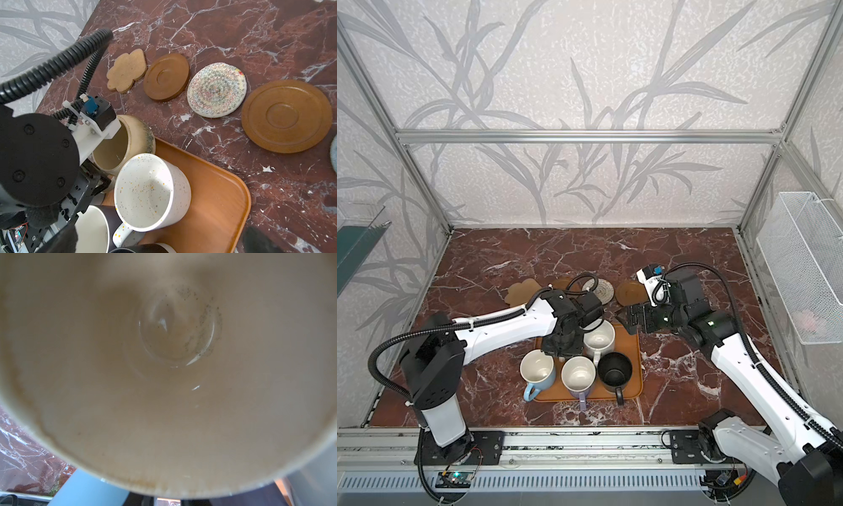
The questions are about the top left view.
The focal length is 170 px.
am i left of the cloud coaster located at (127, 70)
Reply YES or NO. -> NO.
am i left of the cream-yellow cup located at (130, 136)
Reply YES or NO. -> NO.
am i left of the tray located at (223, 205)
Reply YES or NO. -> YES.
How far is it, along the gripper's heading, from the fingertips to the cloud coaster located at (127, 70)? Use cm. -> Approx. 41.2 cm.
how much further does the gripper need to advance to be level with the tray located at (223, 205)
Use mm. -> Approx. 123 mm.
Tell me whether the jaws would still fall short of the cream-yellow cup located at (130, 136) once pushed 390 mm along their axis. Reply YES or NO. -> NO.
